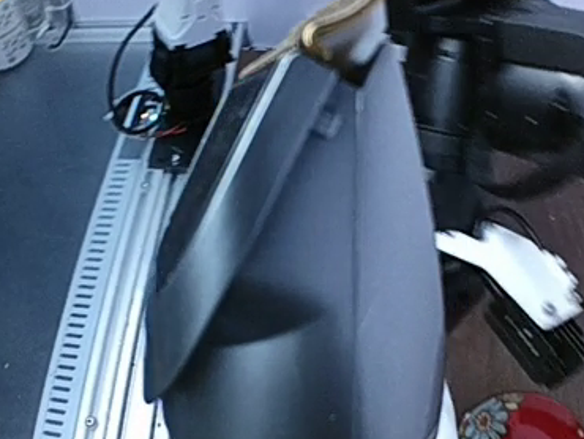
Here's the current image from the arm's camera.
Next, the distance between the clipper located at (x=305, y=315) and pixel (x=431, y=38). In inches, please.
8.5 inches.
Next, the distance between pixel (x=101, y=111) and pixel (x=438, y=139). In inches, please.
21.1 inches.
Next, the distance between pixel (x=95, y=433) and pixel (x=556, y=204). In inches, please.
22.8 inches.
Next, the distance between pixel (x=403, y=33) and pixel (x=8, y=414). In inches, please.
18.1 inches.
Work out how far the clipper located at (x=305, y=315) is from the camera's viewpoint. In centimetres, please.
5.4 centimetres.
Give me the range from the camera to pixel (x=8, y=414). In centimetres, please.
43.1 centimetres.
